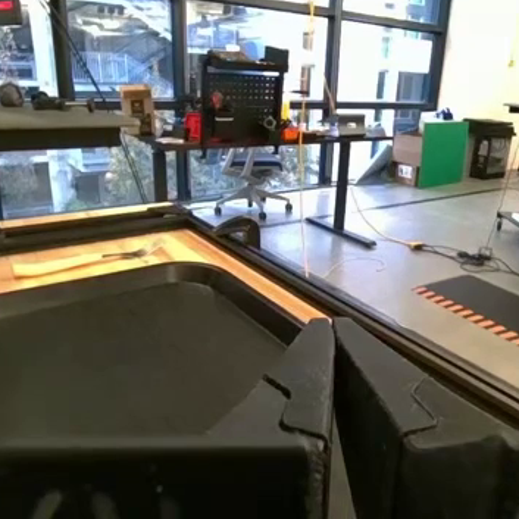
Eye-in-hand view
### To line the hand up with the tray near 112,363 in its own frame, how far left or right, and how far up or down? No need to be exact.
0.17 m left, 0.18 m down

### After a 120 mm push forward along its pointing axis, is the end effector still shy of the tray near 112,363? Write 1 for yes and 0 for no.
1

